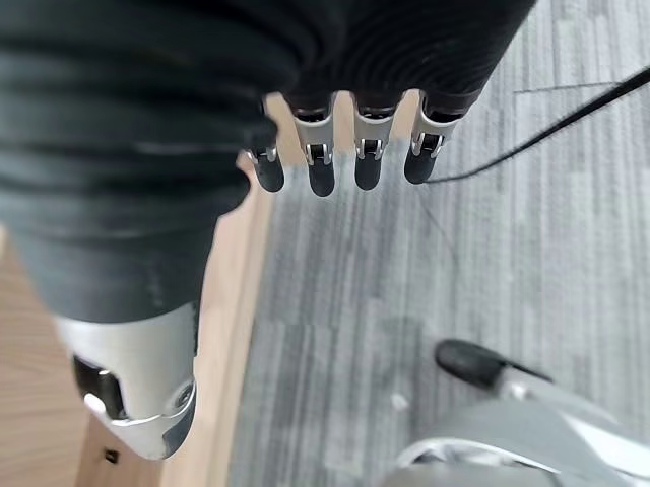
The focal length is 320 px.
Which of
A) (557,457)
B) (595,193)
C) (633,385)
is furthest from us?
(595,193)

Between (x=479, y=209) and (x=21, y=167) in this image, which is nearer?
(x=21, y=167)

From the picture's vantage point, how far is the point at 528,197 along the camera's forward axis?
597mm

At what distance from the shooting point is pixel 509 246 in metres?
0.589

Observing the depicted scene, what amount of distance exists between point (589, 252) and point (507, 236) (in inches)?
4.85

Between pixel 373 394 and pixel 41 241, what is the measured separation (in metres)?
0.636

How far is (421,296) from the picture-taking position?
62.1 cm

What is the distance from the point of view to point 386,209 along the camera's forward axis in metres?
0.690

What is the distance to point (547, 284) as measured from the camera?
0.554 m

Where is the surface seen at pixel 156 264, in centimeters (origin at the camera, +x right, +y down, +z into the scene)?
(-2.8, 0.1, 6.0)

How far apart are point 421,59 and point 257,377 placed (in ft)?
2.334

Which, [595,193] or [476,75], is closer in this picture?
[476,75]

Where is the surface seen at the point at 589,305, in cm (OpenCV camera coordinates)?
(45.7, 7.6, 52.6)

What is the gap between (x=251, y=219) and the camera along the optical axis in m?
0.726

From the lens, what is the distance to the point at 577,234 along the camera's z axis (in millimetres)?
555

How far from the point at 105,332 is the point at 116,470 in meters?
0.817

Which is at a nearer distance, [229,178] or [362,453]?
[229,178]

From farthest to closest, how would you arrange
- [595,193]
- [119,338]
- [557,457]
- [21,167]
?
[595,193] > [557,457] > [119,338] > [21,167]

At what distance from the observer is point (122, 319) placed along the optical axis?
0.065 metres

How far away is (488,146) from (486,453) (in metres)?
0.610

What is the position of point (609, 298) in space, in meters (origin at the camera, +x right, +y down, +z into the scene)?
(0.484, 0.063, 0.518)

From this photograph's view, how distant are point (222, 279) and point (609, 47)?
897mm

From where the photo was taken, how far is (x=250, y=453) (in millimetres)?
664
